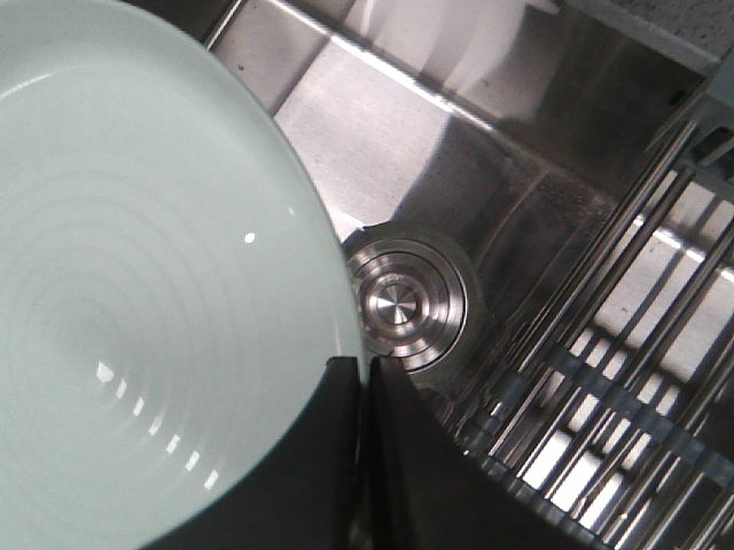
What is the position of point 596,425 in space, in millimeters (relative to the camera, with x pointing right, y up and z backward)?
(123, -90, -304)

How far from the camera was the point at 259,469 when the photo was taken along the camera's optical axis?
75 millimetres

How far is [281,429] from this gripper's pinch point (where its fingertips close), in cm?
3.1

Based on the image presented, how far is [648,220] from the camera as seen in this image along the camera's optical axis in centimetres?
30.6

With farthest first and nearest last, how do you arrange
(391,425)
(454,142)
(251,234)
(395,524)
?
(454,142), (251,234), (391,425), (395,524)

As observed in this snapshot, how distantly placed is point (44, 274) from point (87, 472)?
5.7cm

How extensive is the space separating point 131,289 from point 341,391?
0.270 feet

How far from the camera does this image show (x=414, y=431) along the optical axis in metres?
0.09

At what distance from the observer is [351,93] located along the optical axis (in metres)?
0.49

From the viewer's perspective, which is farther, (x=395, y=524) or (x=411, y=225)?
(x=411, y=225)

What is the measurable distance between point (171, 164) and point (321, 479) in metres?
0.10

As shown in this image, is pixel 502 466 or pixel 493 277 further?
pixel 493 277

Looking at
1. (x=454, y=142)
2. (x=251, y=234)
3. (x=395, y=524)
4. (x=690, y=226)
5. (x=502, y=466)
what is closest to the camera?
(x=395, y=524)

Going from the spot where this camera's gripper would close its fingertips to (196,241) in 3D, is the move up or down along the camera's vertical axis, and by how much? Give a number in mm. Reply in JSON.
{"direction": "up", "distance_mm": 35}

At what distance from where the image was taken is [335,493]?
0.225ft

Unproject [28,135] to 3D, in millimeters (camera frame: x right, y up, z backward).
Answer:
(-97, 35, -162)

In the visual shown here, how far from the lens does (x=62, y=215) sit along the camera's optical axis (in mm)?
159

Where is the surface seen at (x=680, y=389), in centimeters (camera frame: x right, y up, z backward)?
(19.5, -8.1, -35.4)

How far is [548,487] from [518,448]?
24 millimetres

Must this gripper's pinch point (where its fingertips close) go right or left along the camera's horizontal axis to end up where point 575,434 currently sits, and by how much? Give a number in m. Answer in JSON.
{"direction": "right", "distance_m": 0.111}

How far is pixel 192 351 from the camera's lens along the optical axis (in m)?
0.15

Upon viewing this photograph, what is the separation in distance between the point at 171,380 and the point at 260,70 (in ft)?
1.35

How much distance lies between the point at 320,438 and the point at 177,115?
98 millimetres

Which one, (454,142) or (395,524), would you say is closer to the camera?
(395,524)

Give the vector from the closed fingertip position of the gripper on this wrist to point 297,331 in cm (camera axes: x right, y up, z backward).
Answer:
(-1.7, 1.2, -1.7)

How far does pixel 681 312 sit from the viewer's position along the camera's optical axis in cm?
31.8

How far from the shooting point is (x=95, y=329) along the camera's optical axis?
0.16 meters
